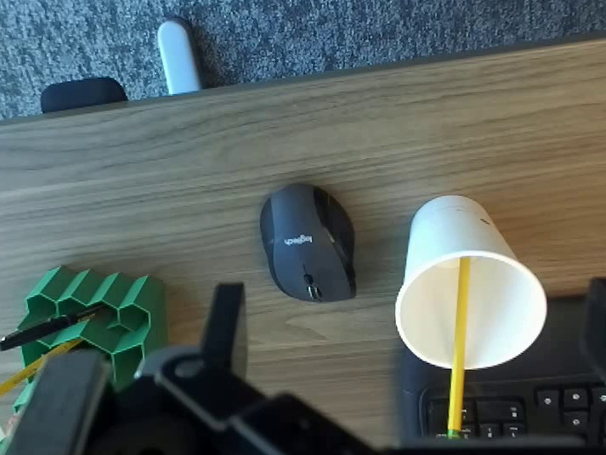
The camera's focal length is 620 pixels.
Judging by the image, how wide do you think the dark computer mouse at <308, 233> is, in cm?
6.9 cm
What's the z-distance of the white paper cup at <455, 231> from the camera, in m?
0.406 m
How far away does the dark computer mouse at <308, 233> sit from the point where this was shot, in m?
0.452 m
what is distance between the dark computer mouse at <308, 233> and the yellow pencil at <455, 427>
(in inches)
6.9 in
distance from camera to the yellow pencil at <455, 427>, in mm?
447 mm
